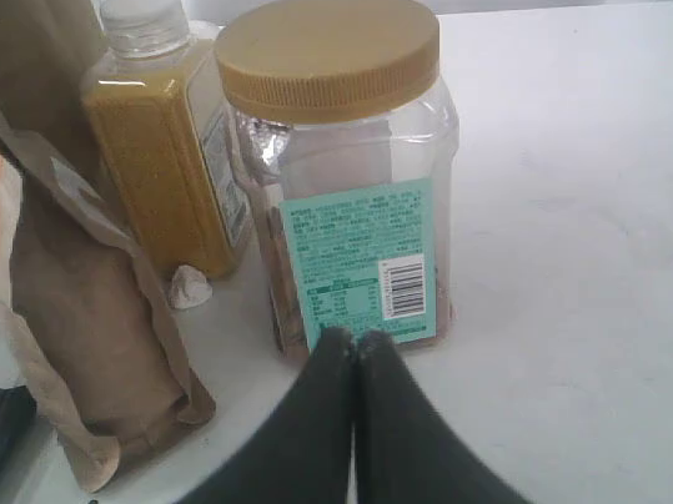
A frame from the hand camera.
For the log: distance between point [588, 409] and the upright big gold-lidded jar seen at [341, 152]? -> 6.4 in
What depth does the camera see the upright big gold-lidded jar seen at [341, 152] at? -> 9.4 in
Tell me how far into the scene point [586, 225] sits, measured from the camera. -> 14.8 in
Depth to point [596, 53], please. -> 21.9 in
Tell me the distance between the camera and point [436, 255]. -> 11.1 in
How far from the camera would you say point [19, 348] is? -> 8.9 in
